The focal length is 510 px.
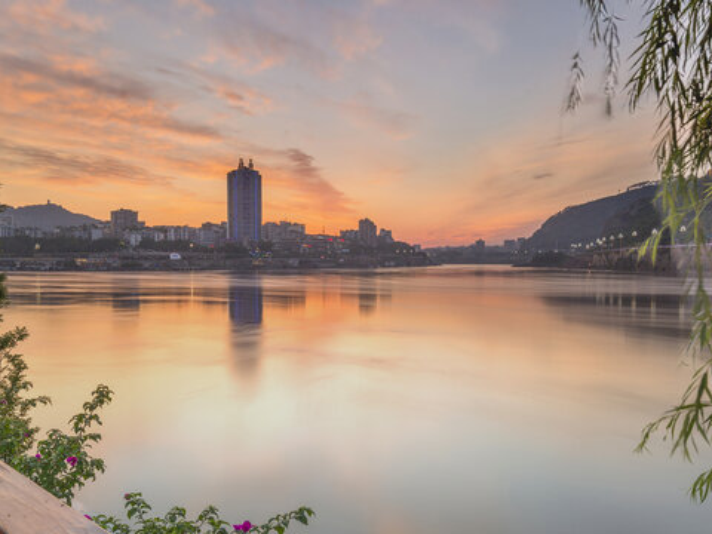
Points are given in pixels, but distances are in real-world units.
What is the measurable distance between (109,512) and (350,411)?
685 centimetres

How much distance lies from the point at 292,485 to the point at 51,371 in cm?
1428

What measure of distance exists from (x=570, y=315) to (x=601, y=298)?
1577cm

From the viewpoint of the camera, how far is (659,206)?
3371 millimetres

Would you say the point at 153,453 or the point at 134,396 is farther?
the point at 134,396

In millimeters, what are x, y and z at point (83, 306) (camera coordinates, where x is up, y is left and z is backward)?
(-3243, 22250, -43978)

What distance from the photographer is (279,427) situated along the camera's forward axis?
1353 cm

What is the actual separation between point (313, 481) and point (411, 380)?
330 inches

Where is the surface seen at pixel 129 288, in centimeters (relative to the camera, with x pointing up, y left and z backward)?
(-283, 2947, -6956)

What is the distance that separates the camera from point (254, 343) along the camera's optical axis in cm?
2644

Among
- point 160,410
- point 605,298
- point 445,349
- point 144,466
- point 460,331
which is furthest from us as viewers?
point 605,298

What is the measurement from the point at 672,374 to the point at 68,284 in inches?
3218

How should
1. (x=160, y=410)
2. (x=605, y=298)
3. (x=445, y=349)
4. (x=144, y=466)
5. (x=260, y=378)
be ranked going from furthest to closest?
(x=605, y=298) → (x=445, y=349) → (x=260, y=378) → (x=160, y=410) → (x=144, y=466)

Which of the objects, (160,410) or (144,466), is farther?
(160,410)

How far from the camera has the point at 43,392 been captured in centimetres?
1725

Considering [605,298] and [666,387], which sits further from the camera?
[605,298]

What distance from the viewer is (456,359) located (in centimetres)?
2167

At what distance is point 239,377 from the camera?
19212 mm

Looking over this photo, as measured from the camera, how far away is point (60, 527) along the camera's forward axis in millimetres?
1278

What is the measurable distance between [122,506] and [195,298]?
44515mm

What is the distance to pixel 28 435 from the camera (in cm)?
676

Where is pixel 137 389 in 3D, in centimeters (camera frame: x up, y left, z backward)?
(-412, 729, -1778)

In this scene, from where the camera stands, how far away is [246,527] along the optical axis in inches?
178
